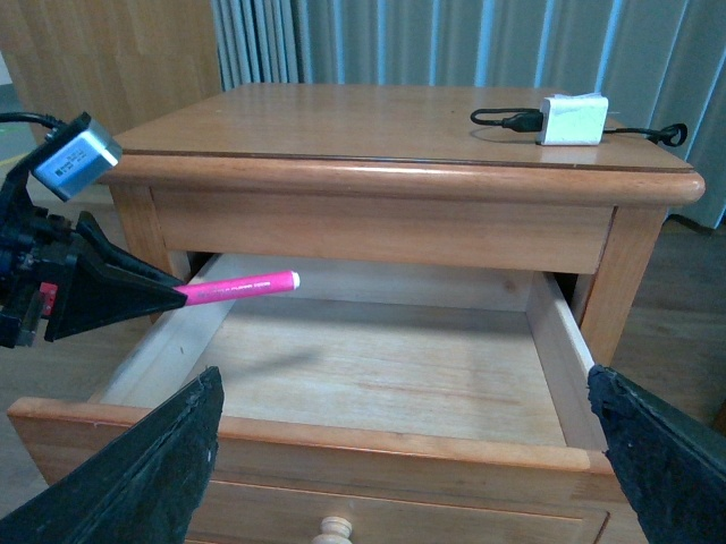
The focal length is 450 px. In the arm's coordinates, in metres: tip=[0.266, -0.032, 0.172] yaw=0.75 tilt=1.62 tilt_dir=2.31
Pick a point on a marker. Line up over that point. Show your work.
Marker: pixel (238, 285)
Going straight down, the gripper lands: below the image
Error right in the image: about -0.095 m
Error up in the image: about 0.197 m
Image right, in the arm's axes = (cos(yaw), sin(yaw)) = (cos(0.75), sin(0.75)) = (0.732, 0.682)
Image up, in the arm's axes = (-sin(yaw), cos(yaw)) = (-0.682, 0.732)
Move = error right * image right + error up * image up = -0.095 * (0.732, 0.682) + 0.197 * (-0.682, 0.732) = (-0.204, 0.079) m
Goal = tip + move = (0.266, -0.032) + (-0.204, 0.079) = (0.062, 0.047) m
Length of the move = sqrt((-0.204)^2 + 0.079^2) = 0.219 m
Lined up already (within 0.02 m)? 0.219 >= 0.02, so no
